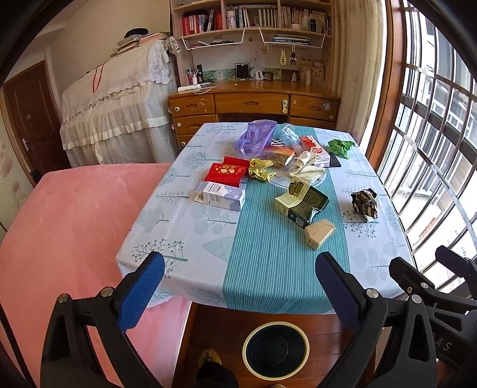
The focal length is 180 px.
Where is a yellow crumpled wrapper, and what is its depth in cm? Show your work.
Location: (261, 168)
Edge pixels: (261, 180), (264, 160)
Span in the image = √((264 − 261)² + (180 − 160)²) = 20 px
Physical span ≈ 5.0 cm
Depth = focal length × physical span ÷ span in the image = 180 × 5.0 ÷ 20 = 45.0 cm
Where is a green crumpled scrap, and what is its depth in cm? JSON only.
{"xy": [341, 146], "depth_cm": 51.1}
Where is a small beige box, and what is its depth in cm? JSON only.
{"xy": [319, 233], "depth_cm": 31.8}
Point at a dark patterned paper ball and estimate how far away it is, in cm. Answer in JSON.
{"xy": [365, 204], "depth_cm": 32.9}
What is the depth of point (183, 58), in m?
1.080
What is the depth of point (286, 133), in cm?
55.1
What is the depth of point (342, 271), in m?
0.080
